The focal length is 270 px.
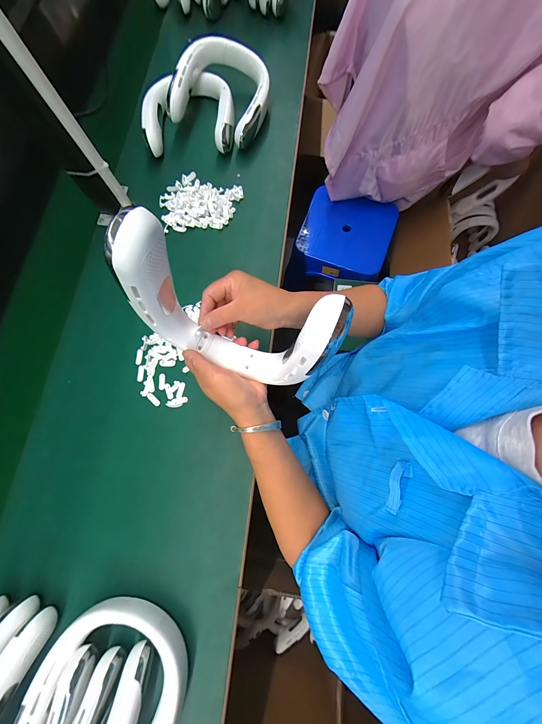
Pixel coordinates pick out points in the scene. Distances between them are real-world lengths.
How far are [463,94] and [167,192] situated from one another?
0.69 m

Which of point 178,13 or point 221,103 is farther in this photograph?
point 178,13

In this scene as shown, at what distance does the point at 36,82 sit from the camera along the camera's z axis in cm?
36.1

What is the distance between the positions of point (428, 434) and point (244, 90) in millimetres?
793

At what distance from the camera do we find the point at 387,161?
2.417 ft

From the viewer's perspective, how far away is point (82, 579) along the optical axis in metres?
0.41

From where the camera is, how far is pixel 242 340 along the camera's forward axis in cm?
37.3

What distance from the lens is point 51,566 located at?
411 millimetres

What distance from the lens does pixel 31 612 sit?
0.37 meters

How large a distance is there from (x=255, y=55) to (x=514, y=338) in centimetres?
75.3

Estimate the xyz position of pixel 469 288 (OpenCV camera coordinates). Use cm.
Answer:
(17.2, -6.3, 23.5)

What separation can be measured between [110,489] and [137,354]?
0.23 meters

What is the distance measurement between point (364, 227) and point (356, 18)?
17.94 inches

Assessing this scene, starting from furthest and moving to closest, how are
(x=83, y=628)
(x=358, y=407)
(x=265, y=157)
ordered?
(x=265, y=157), (x=83, y=628), (x=358, y=407)

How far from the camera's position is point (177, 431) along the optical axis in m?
0.46

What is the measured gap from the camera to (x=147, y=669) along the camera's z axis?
34.8 cm

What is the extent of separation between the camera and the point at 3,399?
566 millimetres

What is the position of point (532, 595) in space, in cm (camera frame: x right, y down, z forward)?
(12.0, 10.7, 12.5)

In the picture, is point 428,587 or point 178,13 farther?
point 178,13

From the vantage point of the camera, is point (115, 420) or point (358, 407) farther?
point (115, 420)

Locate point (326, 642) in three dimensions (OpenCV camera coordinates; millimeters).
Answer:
(52, 263, 255)

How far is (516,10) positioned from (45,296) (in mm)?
1073

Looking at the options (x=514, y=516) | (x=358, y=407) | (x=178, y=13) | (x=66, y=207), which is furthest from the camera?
(x=178, y=13)
